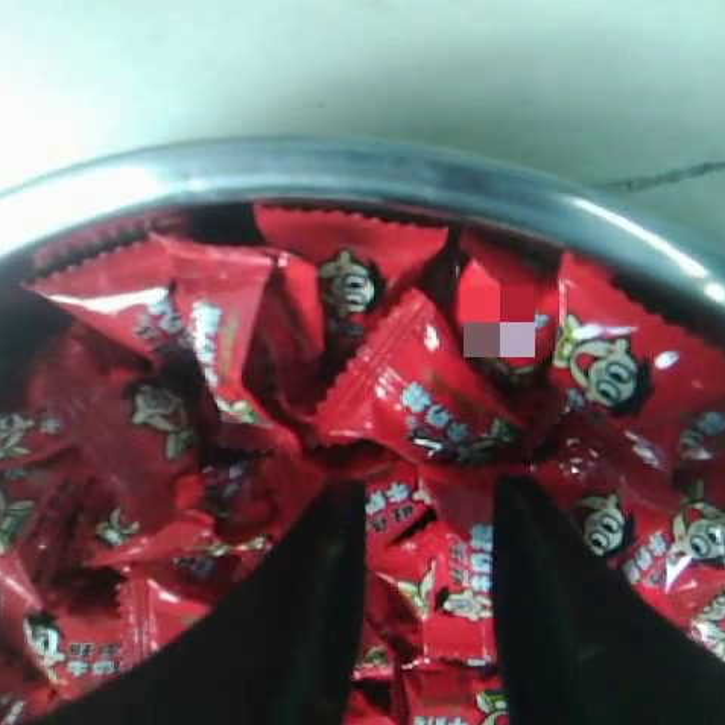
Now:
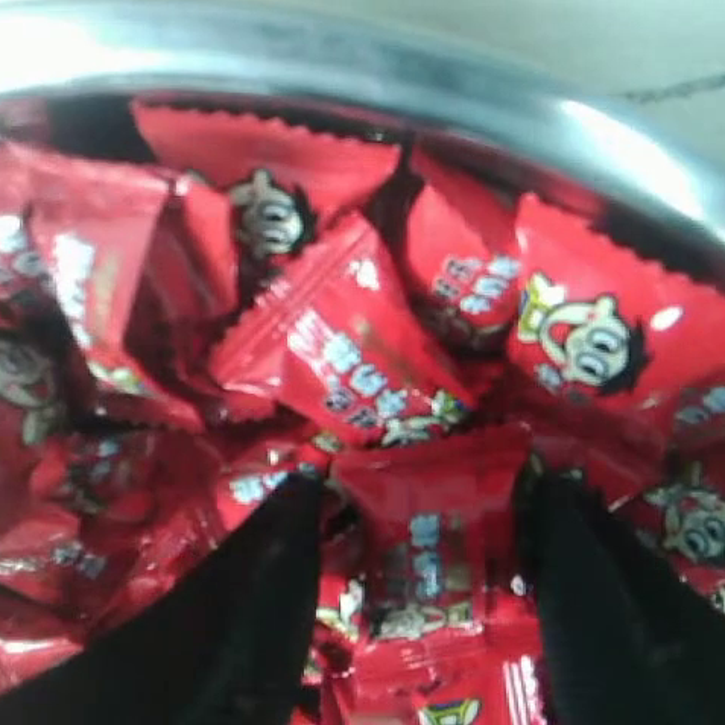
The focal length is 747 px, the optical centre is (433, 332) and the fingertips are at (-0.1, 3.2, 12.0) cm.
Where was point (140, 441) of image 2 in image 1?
[259, 464]
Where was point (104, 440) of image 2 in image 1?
[232, 465]
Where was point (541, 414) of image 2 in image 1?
[572, 433]
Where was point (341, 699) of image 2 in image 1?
[409, 687]
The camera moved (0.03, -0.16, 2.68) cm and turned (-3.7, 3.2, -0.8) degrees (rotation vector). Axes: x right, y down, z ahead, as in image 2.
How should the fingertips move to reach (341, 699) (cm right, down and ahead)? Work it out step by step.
Same point in image 1: (409, 687)
Lens distortion: small
With the camera's turn undone = (409, 687) rotated by (3.7, -3.2, 0.8) degrees = (364, 630)
Shift in y = 630 − 699 = -69 px
Pixels from centre = 630 − 332 = 298 px
Depth = (focal length × move down − pixels from centre × move ahead) / shift = (747 × (-0.16) − 298 × 2.68) / (-69) = (-119.52 − 798.64) / (-69) = -918.16 / (-69) = 13.3 cm
Right of the camera = (x − centre x) × depth / focal length = (341 − 433) × 13.3 / 747 = -1.6 cm
Down from the camera = (y − centre y) × depth / focal length = (699 − 332) × 13.3 / 747 = 6.5 cm
Offset = (right, down, depth) − fingertips = (-1.6, 6.5, 13.3) − (-0.1, 3.2, 12.0) = (-1.5, 3.3, 1.3) cm
Between the fingers? no
